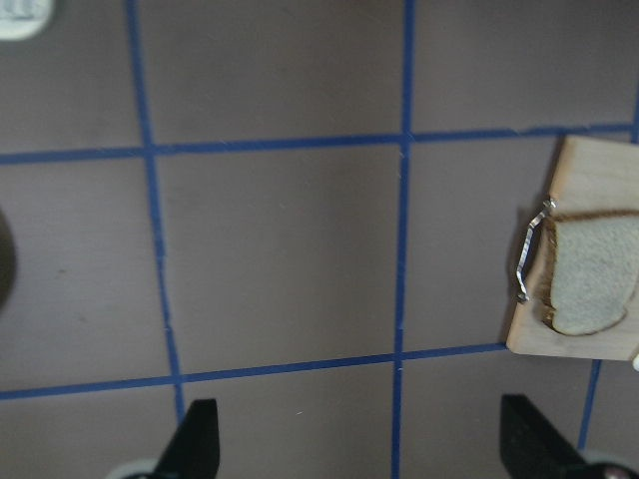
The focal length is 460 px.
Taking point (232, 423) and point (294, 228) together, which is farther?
point (232, 423)

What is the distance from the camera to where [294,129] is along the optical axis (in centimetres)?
42.9

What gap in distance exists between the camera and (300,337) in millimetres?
493

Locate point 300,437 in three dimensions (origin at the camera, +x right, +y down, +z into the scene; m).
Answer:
(-0.025, 0.226, 0.531)

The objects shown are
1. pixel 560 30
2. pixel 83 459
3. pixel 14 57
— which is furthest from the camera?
pixel 83 459

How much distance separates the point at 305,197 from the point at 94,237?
0.202 m

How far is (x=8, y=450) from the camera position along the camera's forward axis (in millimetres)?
493

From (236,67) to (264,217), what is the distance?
0.451 feet

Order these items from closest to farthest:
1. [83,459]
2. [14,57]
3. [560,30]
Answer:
[14,57] < [560,30] < [83,459]

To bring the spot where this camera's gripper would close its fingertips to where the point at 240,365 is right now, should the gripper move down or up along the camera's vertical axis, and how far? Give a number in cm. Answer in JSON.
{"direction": "down", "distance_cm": 7.7}

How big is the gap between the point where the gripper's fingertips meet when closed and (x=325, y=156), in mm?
311

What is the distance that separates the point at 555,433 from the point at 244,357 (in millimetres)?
406

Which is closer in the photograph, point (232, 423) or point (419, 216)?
point (419, 216)

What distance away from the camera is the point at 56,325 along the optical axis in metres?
0.458

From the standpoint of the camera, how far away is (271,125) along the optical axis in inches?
16.75

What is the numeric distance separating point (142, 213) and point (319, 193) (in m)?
0.167

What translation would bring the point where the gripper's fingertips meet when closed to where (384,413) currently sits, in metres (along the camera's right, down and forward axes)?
(0.061, 0.143, 0.374)

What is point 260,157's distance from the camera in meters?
0.433

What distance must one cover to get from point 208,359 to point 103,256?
0.148 meters

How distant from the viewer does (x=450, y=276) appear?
0.492 metres

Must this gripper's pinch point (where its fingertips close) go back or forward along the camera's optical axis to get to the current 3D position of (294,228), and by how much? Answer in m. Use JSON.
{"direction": "forward", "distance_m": 0.296}

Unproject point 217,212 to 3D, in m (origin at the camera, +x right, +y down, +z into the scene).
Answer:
(-0.100, -0.026, 0.443)

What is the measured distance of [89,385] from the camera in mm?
482

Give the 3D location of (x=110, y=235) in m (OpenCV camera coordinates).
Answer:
(-0.199, -0.004, 0.438)

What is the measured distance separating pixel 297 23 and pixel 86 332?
0.359 meters

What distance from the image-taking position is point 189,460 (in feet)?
0.376

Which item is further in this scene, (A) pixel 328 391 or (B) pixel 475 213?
(A) pixel 328 391
